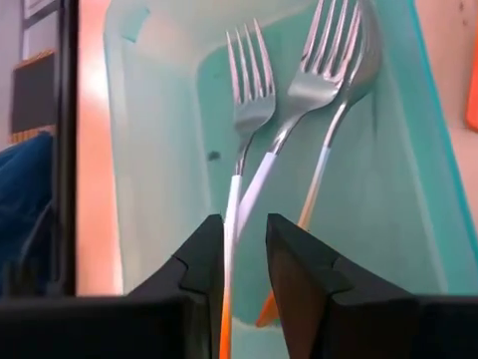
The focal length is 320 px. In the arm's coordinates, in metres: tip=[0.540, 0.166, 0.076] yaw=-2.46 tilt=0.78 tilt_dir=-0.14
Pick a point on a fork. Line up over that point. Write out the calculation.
Fork: at (255, 103)
Spot straight below the gripper: (307, 234)
Offset right in the image ≈ -0.025 m
Offset up in the image ≈ 0.076 m
Image right, in the arm's axes = (cos(yaw), sin(yaw)) = (cos(-2.46), sin(-2.46)) = (-0.777, -0.630)
Image up, in the arm's axes = (-sin(yaw), cos(yaw)) = (0.630, -0.777)
Move = offset right * image right + offset up * image up = -0.025 * (-0.777, -0.630) + 0.076 * (0.630, -0.777) = (0.067, -0.043) m
New position = tip + move = (0.540, 0.166) + (0.067, -0.043) = (0.607, 0.123) m
Length of the move = sqrt(0.067^2 + (-0.043)^2) = 0.080 m
Lined up already (within 0.02 m)? 0.080 >= 0.02, so no
